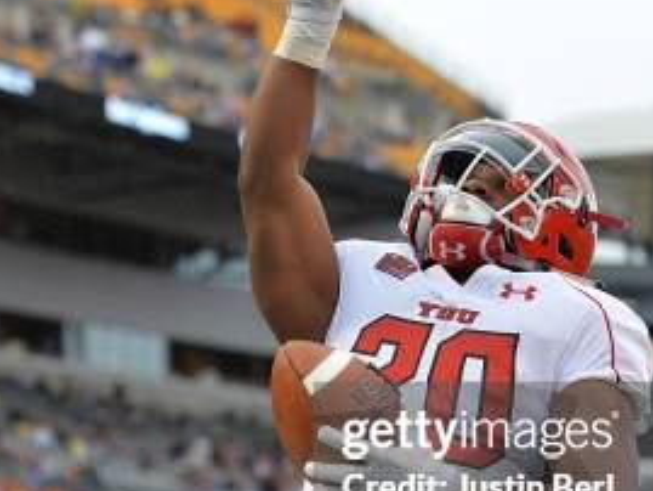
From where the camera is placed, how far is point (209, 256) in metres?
67.6

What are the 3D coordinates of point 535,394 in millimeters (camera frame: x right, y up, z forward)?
(307, -220, 6359)

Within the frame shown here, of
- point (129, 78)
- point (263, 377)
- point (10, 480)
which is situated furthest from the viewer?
point (263, 377)

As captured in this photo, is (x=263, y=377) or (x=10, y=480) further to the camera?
(x=263, y=377)

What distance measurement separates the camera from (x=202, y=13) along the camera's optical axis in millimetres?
66213

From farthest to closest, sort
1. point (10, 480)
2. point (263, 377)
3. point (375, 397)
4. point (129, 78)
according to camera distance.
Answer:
point (263, 377)
point (129, 78)
point (10, 480)
point (375, 397)

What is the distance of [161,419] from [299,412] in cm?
5512

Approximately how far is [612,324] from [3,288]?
181 ft

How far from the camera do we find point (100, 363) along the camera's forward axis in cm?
6325

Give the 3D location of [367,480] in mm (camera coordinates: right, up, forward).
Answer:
(56, -316, 5818)

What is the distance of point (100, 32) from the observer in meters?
58.8

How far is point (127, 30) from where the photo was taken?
60265 mm

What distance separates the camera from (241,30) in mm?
65979

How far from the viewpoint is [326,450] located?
5867 mm

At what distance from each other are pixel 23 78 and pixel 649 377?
46.5m

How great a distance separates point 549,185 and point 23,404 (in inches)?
1928

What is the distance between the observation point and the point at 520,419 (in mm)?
6292

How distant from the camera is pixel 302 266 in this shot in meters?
6.62

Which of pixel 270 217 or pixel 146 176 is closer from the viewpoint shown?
pixel 270 217

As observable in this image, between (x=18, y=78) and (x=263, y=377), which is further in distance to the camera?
(x=263, y=377)

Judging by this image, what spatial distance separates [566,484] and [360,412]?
1.17 feet

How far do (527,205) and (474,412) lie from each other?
545 millimetres

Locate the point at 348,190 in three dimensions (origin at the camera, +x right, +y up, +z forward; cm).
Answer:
(31, 77, 6094)
